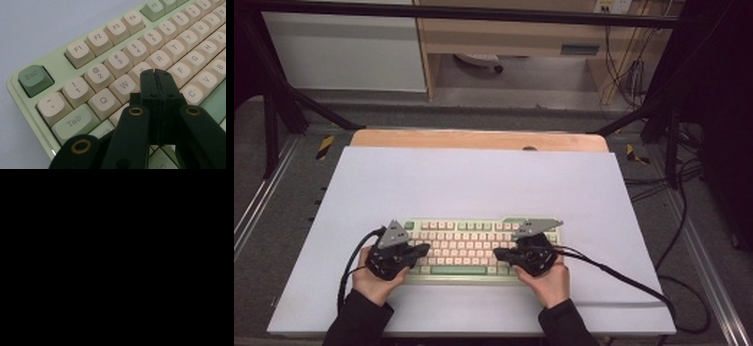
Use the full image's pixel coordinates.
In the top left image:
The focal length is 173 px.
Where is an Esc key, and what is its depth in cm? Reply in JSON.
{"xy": [36, 78], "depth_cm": 12.0}
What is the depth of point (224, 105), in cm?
12.7
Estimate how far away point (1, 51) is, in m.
0.179
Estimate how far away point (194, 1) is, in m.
0.182
